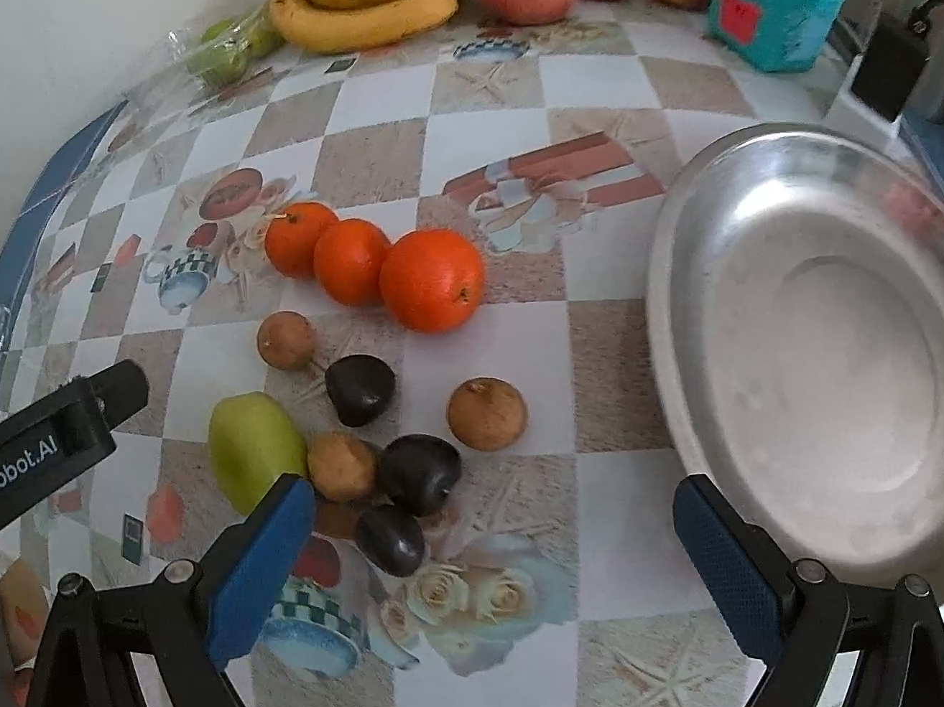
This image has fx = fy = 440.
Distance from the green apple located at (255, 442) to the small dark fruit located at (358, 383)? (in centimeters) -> 4.3
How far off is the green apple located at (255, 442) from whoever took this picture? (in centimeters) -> 13.5
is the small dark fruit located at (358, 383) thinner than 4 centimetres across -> Yes
